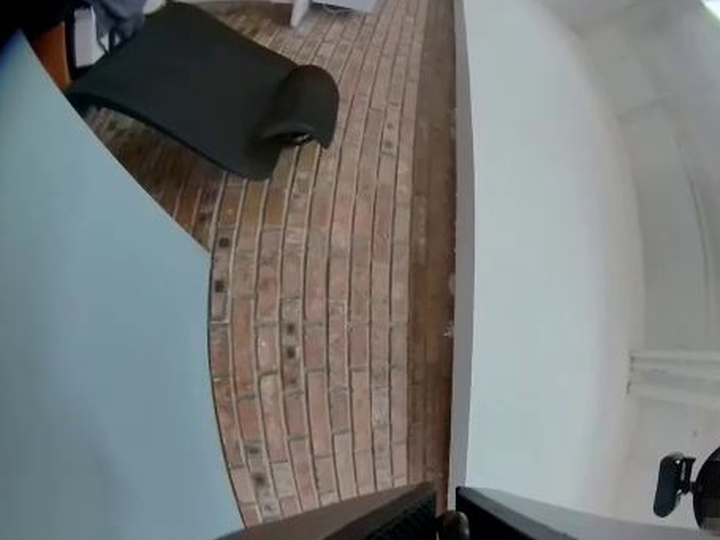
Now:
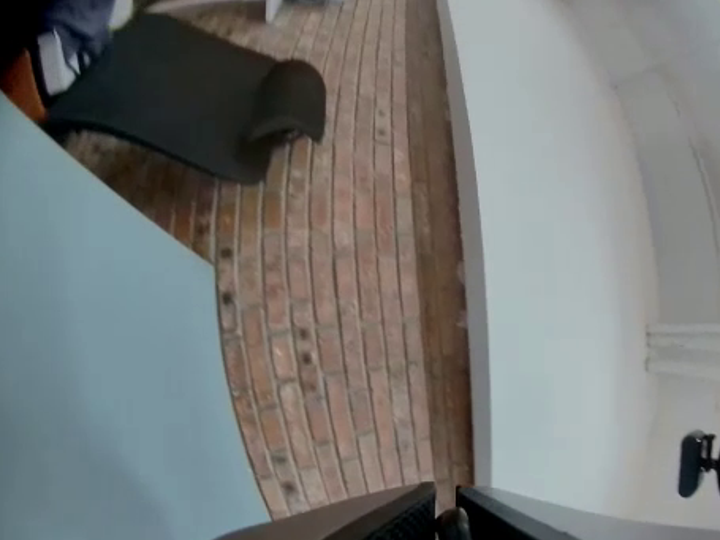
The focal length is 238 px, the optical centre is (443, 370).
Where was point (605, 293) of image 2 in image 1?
[590, 316]
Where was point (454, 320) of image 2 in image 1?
[441, 330]
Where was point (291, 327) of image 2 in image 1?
[279, 320]
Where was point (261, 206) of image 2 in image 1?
[264, 202]
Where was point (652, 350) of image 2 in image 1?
[635, 374]
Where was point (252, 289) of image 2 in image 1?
[245, 280]
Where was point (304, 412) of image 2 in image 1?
[282, 405]
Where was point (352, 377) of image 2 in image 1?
[334, 376]
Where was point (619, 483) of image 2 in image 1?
[595, 504]
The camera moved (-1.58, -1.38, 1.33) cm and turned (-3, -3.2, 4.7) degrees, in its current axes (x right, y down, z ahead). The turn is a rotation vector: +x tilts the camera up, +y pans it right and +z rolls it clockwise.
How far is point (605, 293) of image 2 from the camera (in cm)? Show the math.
Match in image 1: (590, 316)
Lens distortion: too large to triangulate
Depth by eye ~ 96.0 cm
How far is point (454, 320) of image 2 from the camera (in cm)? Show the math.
Match in image 1: (441, 330)
Lens distortion: small
With the camera's turn undone = (441, 330) rotated by (3, 3.2, -4.7) degrees = (451, 317)
Disparity in x = 451 - 454 = -3 px, too small to triangulate
Depth by eye ~ 76.5 cm
